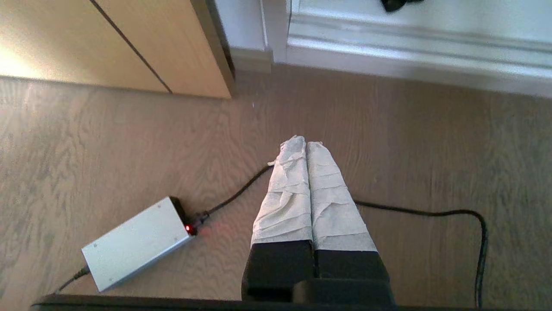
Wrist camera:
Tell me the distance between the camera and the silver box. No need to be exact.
56 cm
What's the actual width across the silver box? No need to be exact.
10 cm
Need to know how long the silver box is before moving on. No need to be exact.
21 cm
